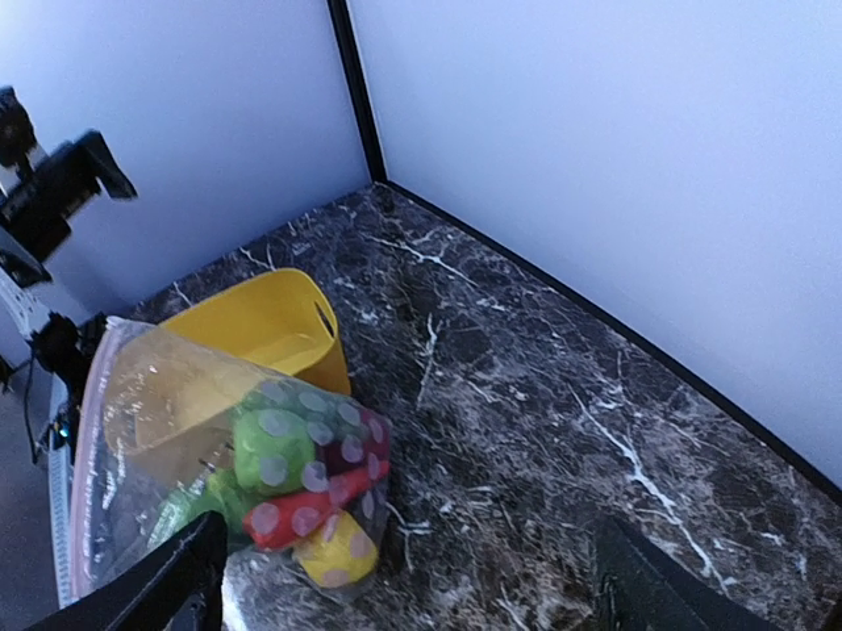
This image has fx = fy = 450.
**Question:** Teleop check: in the wrist view, should I jog up or down to line up with the yellow lemon located at x=333, y=551, and how far?
A. down: 23.1 centimeters
B. up: 23.1 centimeters
**Answer:** A. down: 23.1 centimeters

**Question:** Quick one: fingertip distance to the red carrot located at x=301, y=510?
A. 15.4 centimeters
B. 25.0 centimeters
**Answer:** B. 25.0 centimeters

**Question:** What's the sideways correction so the jaws line up with the yellow lemon located at x=333, y=551?
A. left: 6.3 centimeters
B. right: 6.3 centimeters
**Answer:** A. left: 6.3 centimeters

**Question:** How much distance separates the camera from the yellow lemon located at x=333, y=551?
A. 14.9 centimeters
B. 33.4 centimeters
C. 10.0 centimeters
D. 22.3 centimeters
**Answer:** B. 33.4 centimeters

